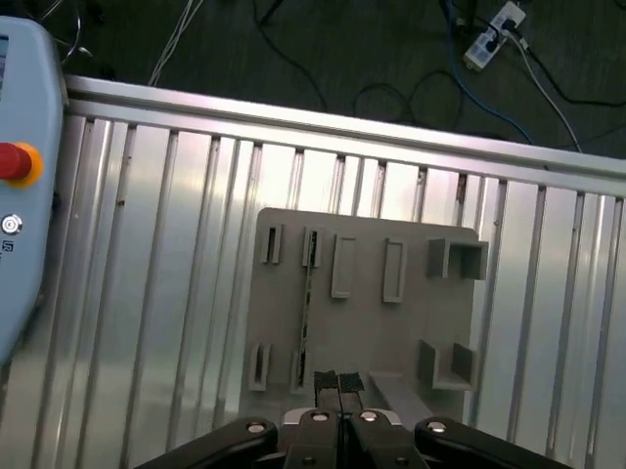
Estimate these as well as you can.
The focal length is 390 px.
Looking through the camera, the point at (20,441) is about 34.8 centimeters away.
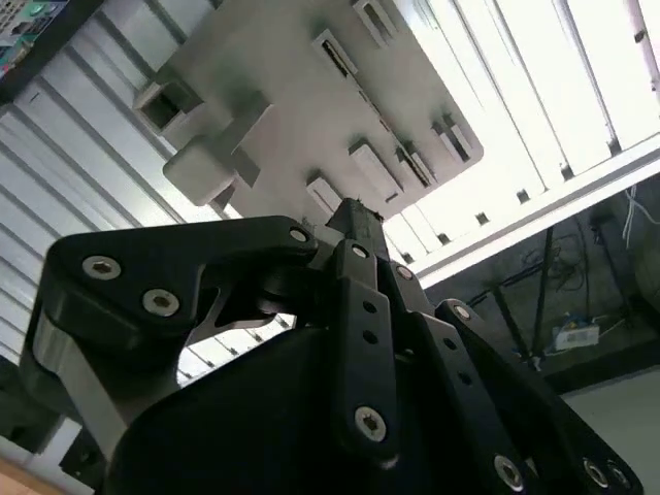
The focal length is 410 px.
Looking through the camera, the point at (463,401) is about 7.6 centimeters away.
